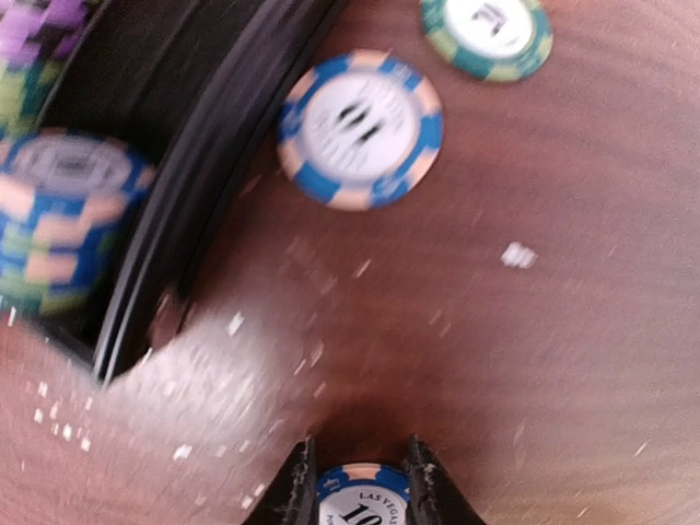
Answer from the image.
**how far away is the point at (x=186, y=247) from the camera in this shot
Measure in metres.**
0.074 metres

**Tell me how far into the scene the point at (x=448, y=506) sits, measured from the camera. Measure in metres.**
0.060 metres

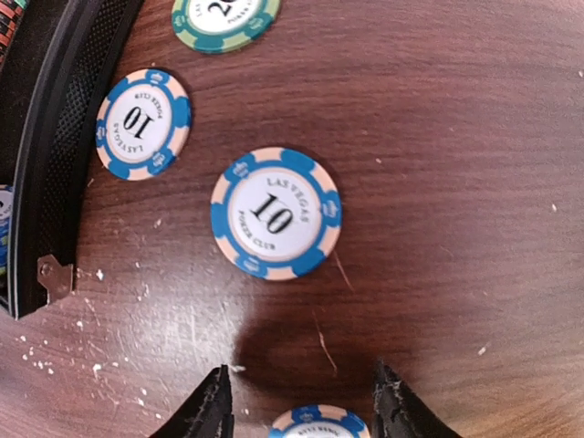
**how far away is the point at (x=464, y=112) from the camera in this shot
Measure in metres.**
0.087 metres

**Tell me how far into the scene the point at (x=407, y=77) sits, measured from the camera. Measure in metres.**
0.088 metres

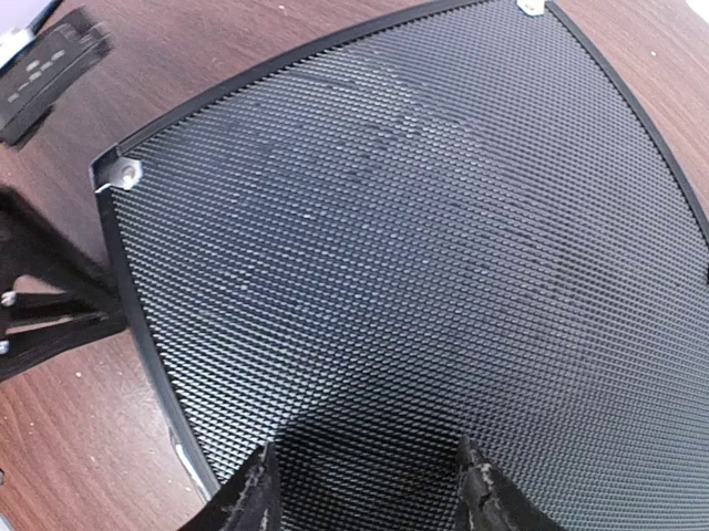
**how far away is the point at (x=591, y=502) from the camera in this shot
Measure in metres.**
0.087 metres

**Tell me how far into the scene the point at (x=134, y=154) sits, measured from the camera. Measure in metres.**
0.112 metres

